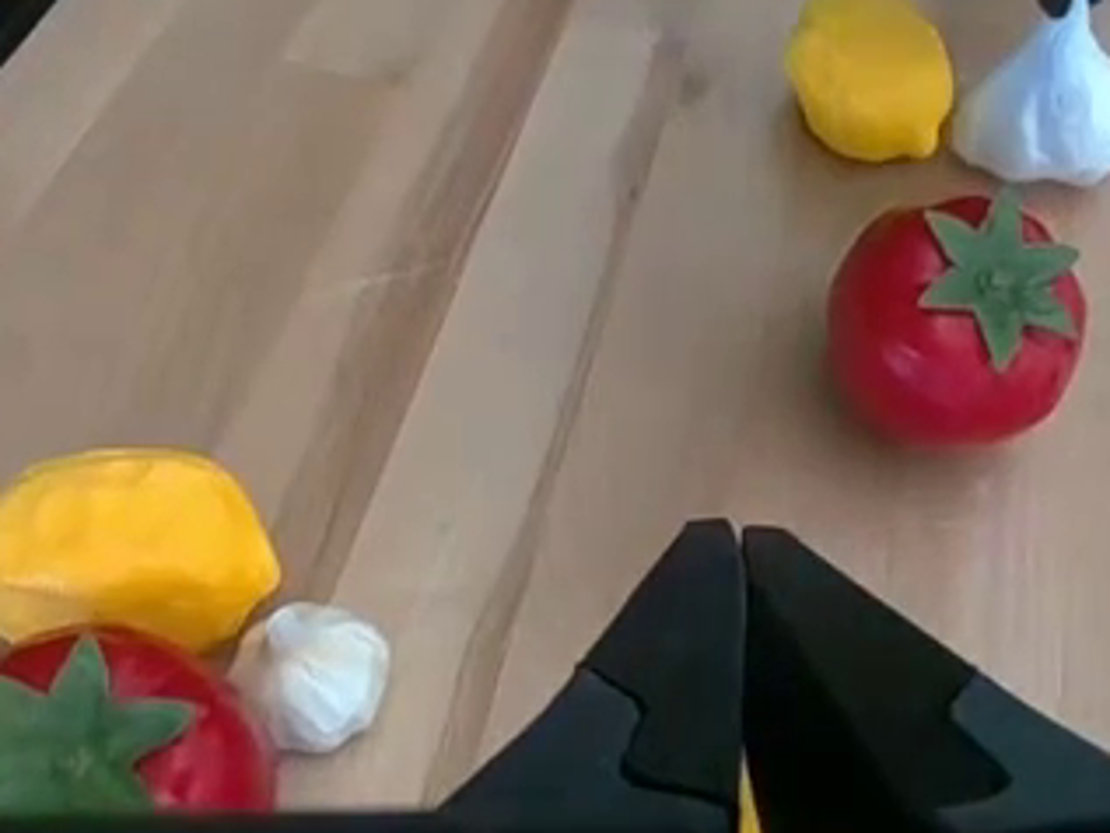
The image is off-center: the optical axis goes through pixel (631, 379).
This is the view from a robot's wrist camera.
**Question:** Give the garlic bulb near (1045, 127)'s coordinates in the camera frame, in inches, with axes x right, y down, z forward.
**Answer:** (5.2, -3.2, 14.4)

